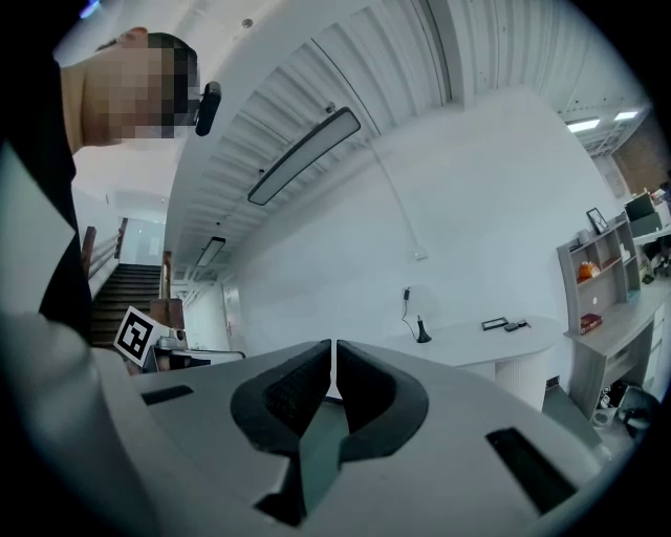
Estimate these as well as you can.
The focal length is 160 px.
<question>I want to know how far pixel (295, 135) is from the camera.
1) 3.2 m
2) 2.0 m
3) 5.2 m
4) 1.2 m</question>
<answer>4</answer>
<question>I want to know how far pixel (392, 287) is from the camera.
1) 0.6 m
2) 1.3 m</question>
<answer>2</answer>
<question>I want to know how far pixel (252, 141) is from the camera.
1) 0.4 m
2) 0.8 m
3) 0.6 m
4) 1.1 m</question>
<answer>4</answer>
<question>I want to know how far pixel (360, 154) is from the camera.
1) 1.5 m
2) 0.7 m</question>
<answer>1</answer>
<question>I want to know how far pixel (344, 145) is from the camera.
1) 1.4 m
2) 2.2 m</question>
<answer>1</answer>
